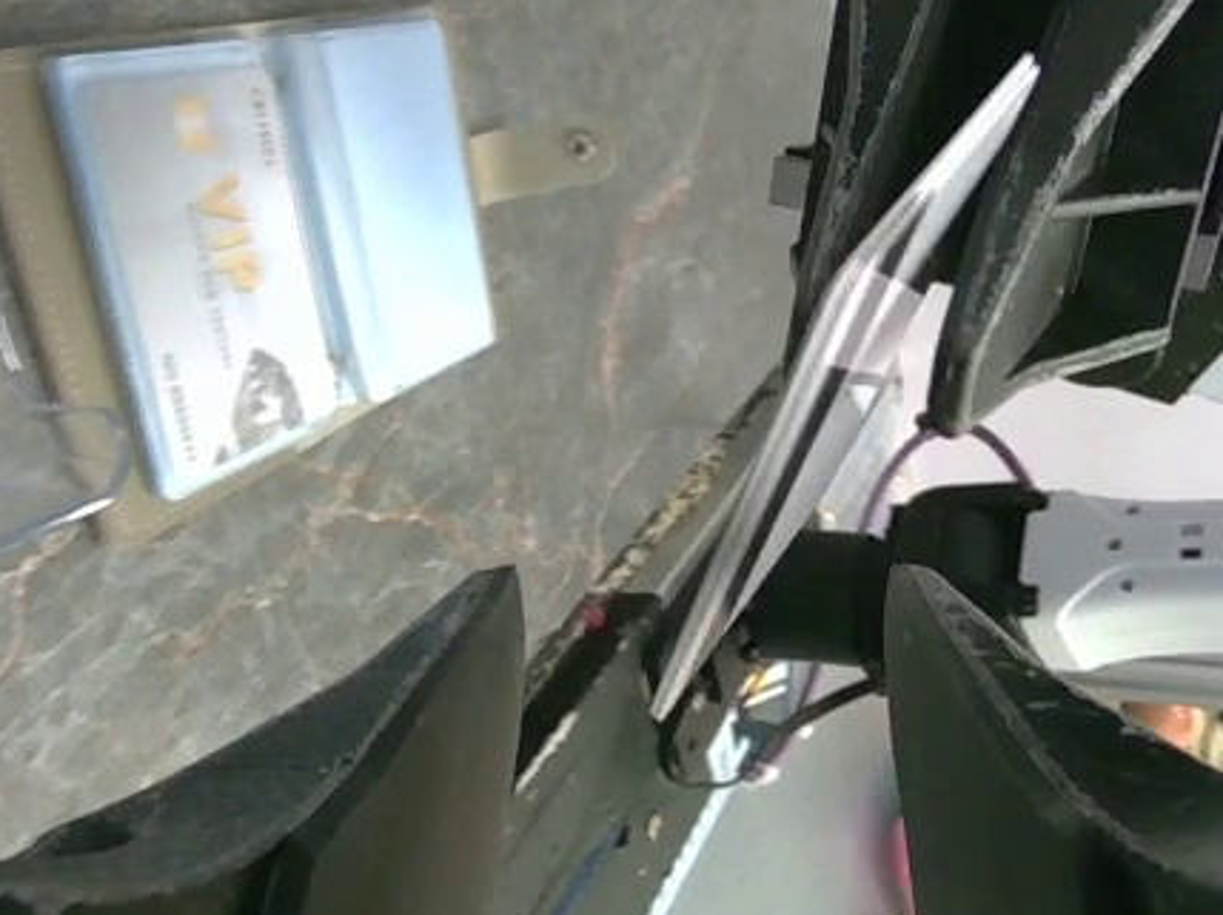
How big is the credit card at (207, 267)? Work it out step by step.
Physical span ≈ 9.4 cm
Opposite edges: (153, 50), (255, 460)
Apparent span = √((255 - 153)² + (460 - 50)²) = 422 px
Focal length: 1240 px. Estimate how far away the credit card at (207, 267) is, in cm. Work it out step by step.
Depth = focal length · physical span / apparent span = 1240 · 9.4 / 422 = 27.6 cm
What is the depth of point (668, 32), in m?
0.516
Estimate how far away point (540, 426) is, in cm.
43.1
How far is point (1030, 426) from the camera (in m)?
0.830
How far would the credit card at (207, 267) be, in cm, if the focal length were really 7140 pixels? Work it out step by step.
Depth = focal length · physical span / apparent span = 7140 · 9.4 / 422 = 159.0 cm
